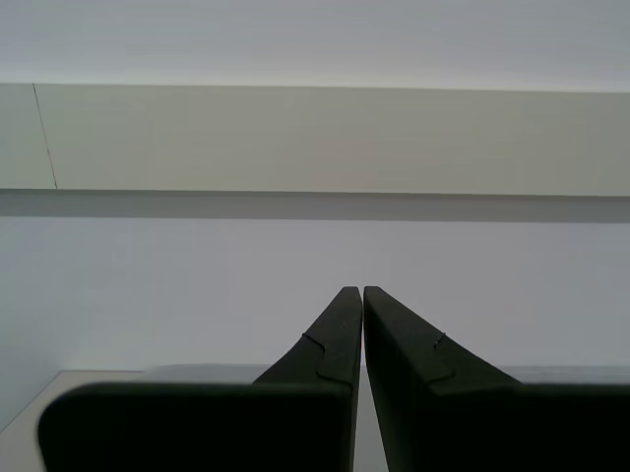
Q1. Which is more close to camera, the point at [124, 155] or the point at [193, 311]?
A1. the point at [124, 155]

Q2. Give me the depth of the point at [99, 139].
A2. 416 mm

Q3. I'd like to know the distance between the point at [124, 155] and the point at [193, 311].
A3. 230 mm

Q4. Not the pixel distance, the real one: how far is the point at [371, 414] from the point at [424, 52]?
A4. 445 mm

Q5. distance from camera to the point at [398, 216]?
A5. 499 mm

